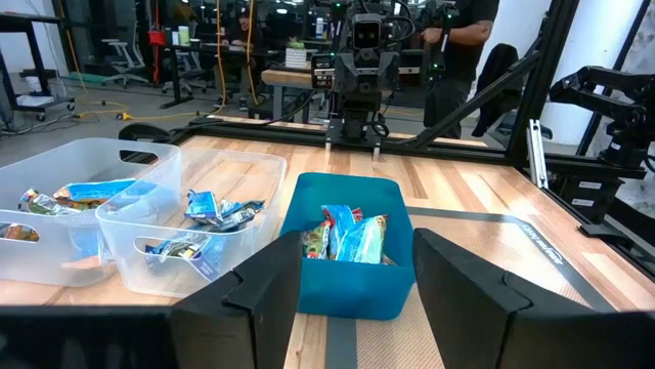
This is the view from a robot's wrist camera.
**Less than 70 centimetres from the camera: is that where the spot at pixel (429, 67) is?**
Yes

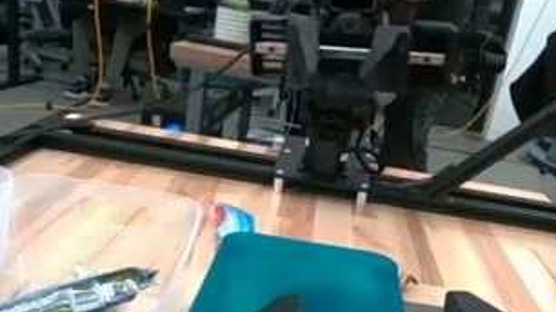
**Less than 20 centimetres from the camera: is that where the spot at pixel (49, 251) is?**
No

